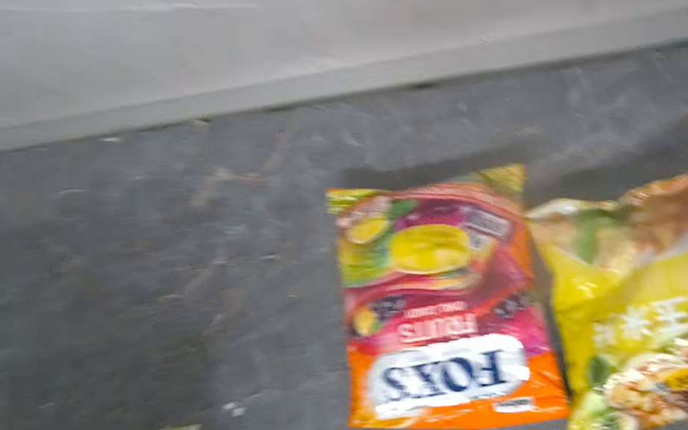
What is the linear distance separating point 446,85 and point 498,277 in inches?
5.91

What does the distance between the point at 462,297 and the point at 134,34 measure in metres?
0.278

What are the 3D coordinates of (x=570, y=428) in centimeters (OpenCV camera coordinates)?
(13.1, 11.6, 26.2)

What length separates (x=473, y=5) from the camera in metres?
0.342

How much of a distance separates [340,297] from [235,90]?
18.2 cm

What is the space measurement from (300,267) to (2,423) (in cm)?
24.6

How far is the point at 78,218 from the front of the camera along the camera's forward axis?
1.416ft

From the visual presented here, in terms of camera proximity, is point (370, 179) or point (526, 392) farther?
point (370, 179)

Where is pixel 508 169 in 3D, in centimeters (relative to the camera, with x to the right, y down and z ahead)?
(10.9, -2.7, 32.3)

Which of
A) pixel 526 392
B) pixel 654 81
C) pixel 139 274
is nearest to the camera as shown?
pixel 526 392

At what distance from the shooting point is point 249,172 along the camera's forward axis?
0.401 meters

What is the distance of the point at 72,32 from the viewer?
0.384 m

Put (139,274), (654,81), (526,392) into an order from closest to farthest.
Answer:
1. (526,392)
2. (654,81)
3. (139,274)

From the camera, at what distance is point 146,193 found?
0.421m

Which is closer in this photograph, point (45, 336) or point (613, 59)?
point (613, 59)

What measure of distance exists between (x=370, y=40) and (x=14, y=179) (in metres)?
0.314

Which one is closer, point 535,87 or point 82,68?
point 535,87

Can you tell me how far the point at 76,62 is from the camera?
1.345 ft

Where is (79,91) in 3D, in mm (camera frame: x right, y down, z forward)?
(-201, -85, 440)

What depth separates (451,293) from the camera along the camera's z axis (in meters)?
0.295

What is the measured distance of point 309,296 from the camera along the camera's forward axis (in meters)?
0.355

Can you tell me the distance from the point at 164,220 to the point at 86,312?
0.086 m

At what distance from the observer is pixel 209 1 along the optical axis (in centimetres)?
35.5
